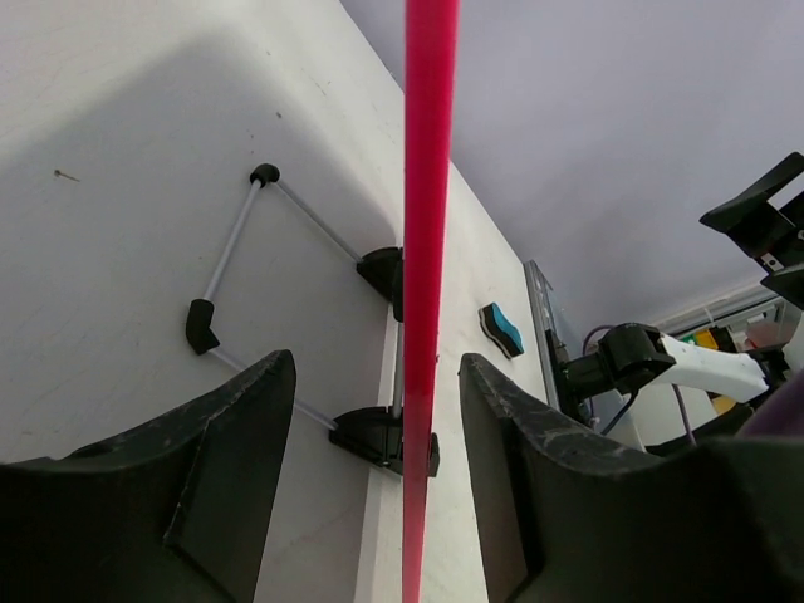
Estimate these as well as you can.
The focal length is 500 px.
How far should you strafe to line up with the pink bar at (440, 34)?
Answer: right 1.1 centimetres
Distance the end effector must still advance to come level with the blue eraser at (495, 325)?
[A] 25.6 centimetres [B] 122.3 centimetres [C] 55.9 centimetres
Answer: [A] 25.6 centimetres
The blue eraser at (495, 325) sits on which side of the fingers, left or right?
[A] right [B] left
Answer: [A] right
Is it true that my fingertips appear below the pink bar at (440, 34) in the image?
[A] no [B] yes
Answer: [B] yes
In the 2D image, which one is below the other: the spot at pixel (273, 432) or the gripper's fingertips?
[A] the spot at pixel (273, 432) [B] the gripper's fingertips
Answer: [A] the spot at pixel (273, 432)
